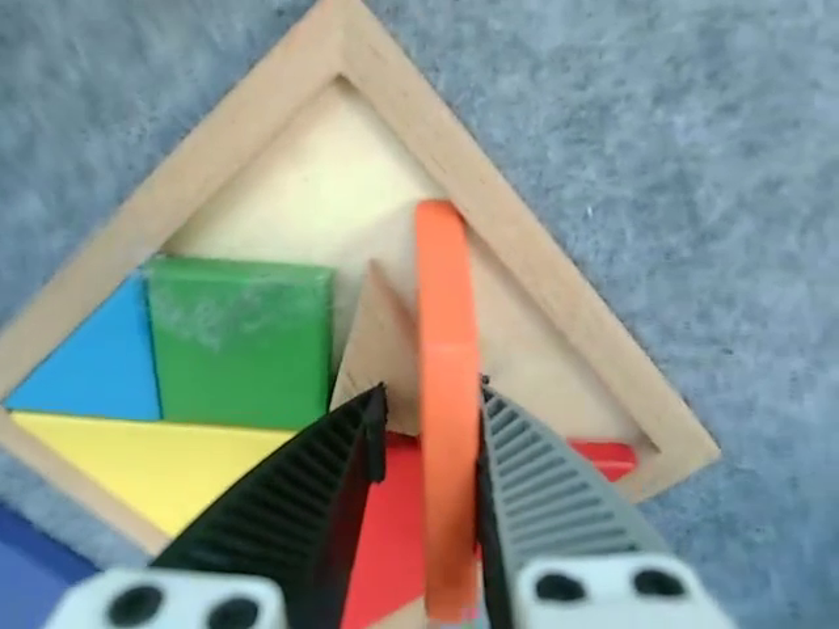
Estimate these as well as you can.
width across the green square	3.6 centimetres
